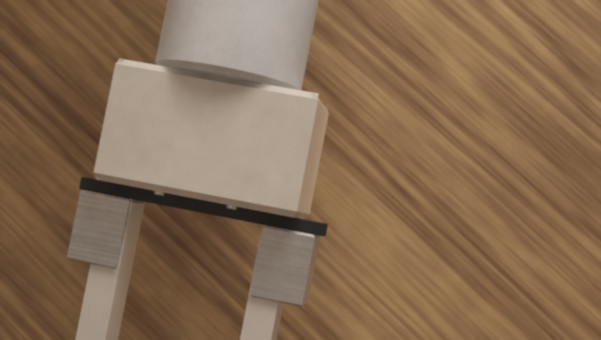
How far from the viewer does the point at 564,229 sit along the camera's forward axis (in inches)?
24.44

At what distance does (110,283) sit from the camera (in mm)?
472

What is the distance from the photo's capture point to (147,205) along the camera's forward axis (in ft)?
2.045

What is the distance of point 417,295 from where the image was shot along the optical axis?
2.017 feet

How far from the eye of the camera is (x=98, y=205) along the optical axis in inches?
18.62

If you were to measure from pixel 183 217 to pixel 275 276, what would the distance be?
0.173 metres

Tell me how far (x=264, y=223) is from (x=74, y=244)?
88mm

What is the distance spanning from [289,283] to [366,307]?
0.163 meters

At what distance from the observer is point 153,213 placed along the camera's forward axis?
62.3cm

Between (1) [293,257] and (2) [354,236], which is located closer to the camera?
(1) [293,257]

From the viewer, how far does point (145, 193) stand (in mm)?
477

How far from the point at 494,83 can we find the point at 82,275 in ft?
0.913

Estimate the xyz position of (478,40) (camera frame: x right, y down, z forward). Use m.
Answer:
(0.111, -0.081, 0.639)

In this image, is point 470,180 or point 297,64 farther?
point 470,180

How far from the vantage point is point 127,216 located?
473 millimetres

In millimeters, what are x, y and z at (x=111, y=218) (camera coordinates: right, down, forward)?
(-87, 22, 472)

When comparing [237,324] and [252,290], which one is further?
[237,324]

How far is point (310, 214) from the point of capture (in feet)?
2.042

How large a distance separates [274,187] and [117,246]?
0.080 meters

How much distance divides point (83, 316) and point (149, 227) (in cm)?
15.3

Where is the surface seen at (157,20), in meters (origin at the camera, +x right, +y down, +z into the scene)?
(-0.089, -0.093, 0.641)
